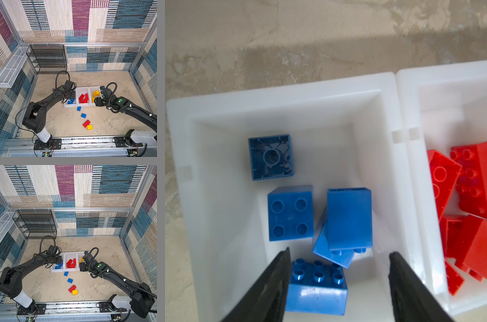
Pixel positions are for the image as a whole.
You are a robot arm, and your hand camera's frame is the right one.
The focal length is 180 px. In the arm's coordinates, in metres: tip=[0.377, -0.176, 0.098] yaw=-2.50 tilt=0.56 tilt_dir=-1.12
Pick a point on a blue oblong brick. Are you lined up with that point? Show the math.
Blue oblong brick: at (317, 286)
Going straight down, the gripper lands at: (334, 242)
Offset right in the picture ≈ -0.011 m
Offset up in the picture ≈ -0.035 m
Picture right, in the arm's axes = (cos(yaw), sin(yaw)) = (cos(-2.50), sin(-2.50)) = (-0.801, -0.598)
Picture up, in the arm's axes = (-sin(yaw), cos(yaw)) = (0.598, -0.801)
Move = offset right × picture right + offset up × picture up = -0.011 × (-0.801, -0.598) + (-0.035) × (0.598, -0.801) = (-0.012, 0.035) m
Goal = tip + move = (0.377, -0.176) + (-0.012, 0.035) = (0.365, -0.141) m
Length of the move = √((-0.012)² + 0.035²) = 0.037 m
Lined up (within 0.02 m)? 0.037 ≥ 0.02, so no
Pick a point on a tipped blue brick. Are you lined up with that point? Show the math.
Tipped blue brick: at (349, 218)
Going straight down, the gripper lands at: (334, 242)
Offset right in the picture ≈ 0.010 m
Offset up in the picture ≈ 0.015 m
Picture right, in the arm's axes = (cos(yaw), sin(yaw)) = (cos(-2.50), sin(-2.50)) = (-0.801, -0.598)
Picture up, in the arm's axes = (-sin(yaw), cos(yaw)) = (0.598, -0.801)
Move = offset right × picture right + offset up × picture up = 0.010 × (-0.801, -0.598) + 0.015 × (0.598, -0.801) = (0.001, -0.018) m
Goal = tip + move = (0.377, -0.176) + (0.001, -0.018) = (0.378, -0.194) m
Length of the move = √(0.001² + (-0.018)²) = 0.018 m
Lined up (within 0.02 m)? 0.018 < 0.02, so yes
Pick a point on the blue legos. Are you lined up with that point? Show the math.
Blue legos: at (291, 212)
Going straight down, the gripper lands at: (334, 242)
Offset right in the picture ≈ -0.030 m
Offset up in the picture ≈ 0.018 m
Picture right, in the arm's axes = (cos(yaw), sin(yaw)) = (cos(-2.50), sin(-2.50)) = (-0.801, -0.598)
Picture up, in the arm's axes = (-sin(yaw), cos(yaw)) = (0.598, -0.801)
Move = offset right × picture right + offset up × picture up = -0.030 × (-0.801, -0.598) + 0.018 × (0.598, -0.801) = (0.035, 0.004) m
Goal = tip + move = (0.377, -0.176) + (0.035, 0.004) = (0.412, -0.172) m
Length of the move = √(0.035² + 0.004²) = 0.035 m
Lined up (within 0.02 m)? 0.035 ≥ 0.02, so no
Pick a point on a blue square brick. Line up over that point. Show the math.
Blue square brick: at (271, 157)
Going straight down, the gripper lands at: (334, 242)
Offset right in the picture ≈ -0.049 m
Offset up in the picture ≈ 0.057 m
Picture right, in the arm's axes = (cos(yaw), sin(yaw)) = (cos(-2.50), sin(-2.50)) = (-0.801, -0.598)
Picture up, in the arm's axes = (-sin(yaw), cos(yaw)) = (0.598, -0.801)
Move = offset right × picture right + offset up × picture up = -0.049 × (-0.801, -0.598) + 0.057 × (0.598, -0.801) = (0.073, -0.016) m
Goal = tip + move = (0.377, -0.176) + (0.073, -0.016) = (0.450, -0.192) m
Length of the move = √(0.073² + (-0.016)²) = 0.075 m
Lined up already (within 0.02 m)? 0.075 ≥ 0.02, so no
